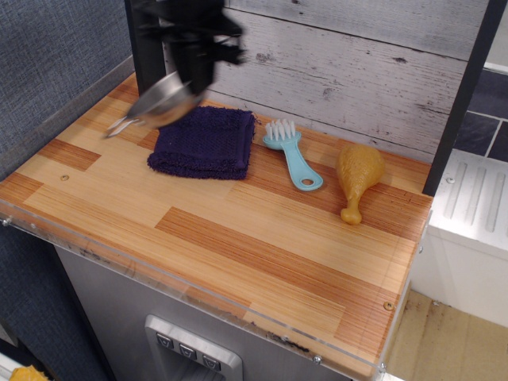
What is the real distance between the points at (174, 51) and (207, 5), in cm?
4.6
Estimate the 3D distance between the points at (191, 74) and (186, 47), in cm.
2.4
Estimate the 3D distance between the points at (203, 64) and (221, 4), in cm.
5.1
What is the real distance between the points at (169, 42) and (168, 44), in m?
0.003
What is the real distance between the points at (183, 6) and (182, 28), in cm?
1.8
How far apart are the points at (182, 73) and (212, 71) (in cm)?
2.5
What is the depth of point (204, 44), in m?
0.386
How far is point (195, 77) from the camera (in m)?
0.401
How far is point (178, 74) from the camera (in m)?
0.414
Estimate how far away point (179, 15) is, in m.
0.371
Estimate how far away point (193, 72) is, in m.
0.399
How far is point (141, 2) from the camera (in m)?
0.404
